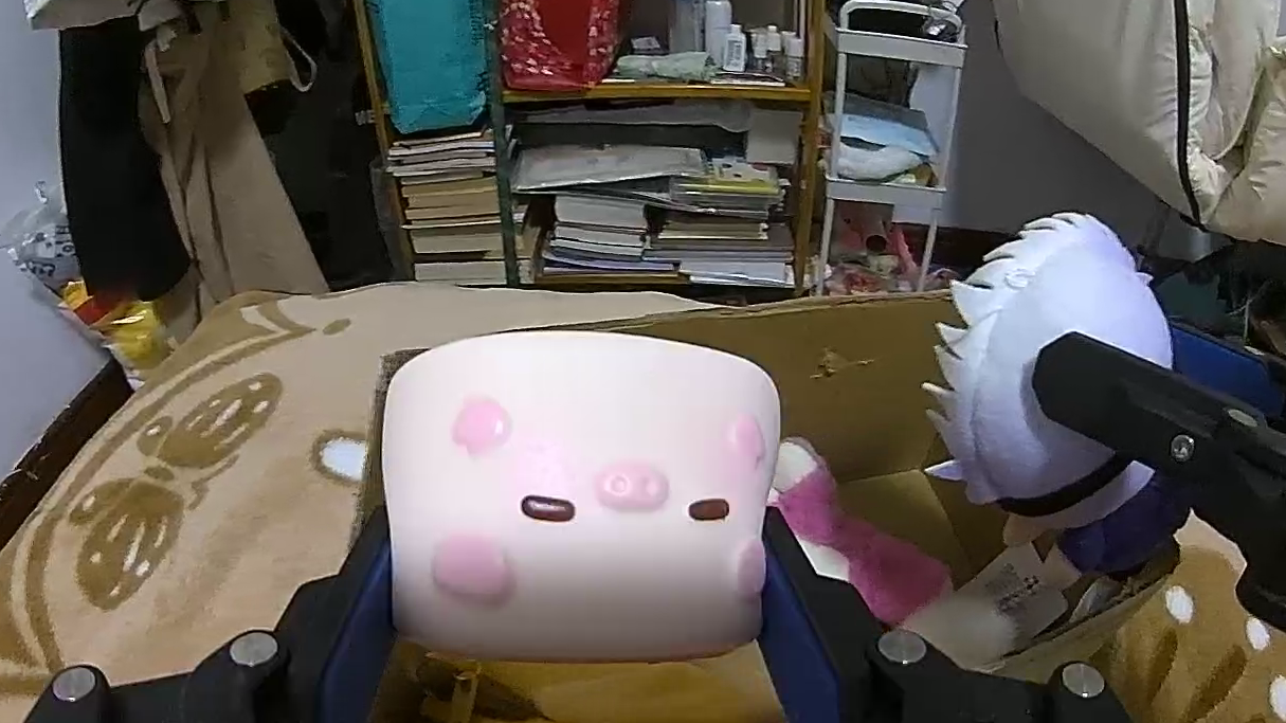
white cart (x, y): [893, 138]
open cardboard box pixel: [862, 371]
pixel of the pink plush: [851, 550]
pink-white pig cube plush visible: Y
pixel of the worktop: no worktop in this image
